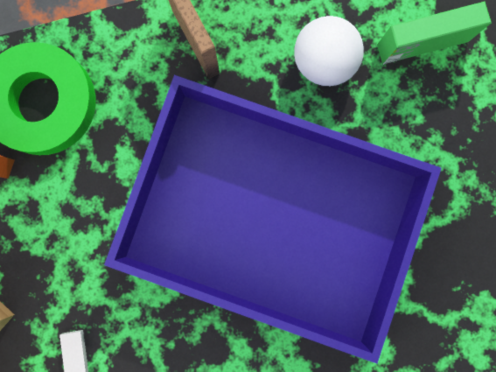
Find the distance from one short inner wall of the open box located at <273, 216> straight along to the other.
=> Approx. 16 centimetres
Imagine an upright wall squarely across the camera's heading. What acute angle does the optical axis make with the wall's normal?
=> Approx. 87°
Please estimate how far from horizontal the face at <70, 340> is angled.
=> Approx. 0°
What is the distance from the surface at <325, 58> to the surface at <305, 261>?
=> Approx. 13 centimetres
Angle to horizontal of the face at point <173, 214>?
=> Approx. 0°
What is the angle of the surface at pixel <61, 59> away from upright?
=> Approx. 90°
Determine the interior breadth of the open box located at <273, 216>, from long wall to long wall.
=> Approx. 11 centimetres
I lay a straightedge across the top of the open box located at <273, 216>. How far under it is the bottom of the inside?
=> Approx. 4 centimetres
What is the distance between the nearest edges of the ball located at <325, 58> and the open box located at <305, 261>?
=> Approx. 3 centimetres
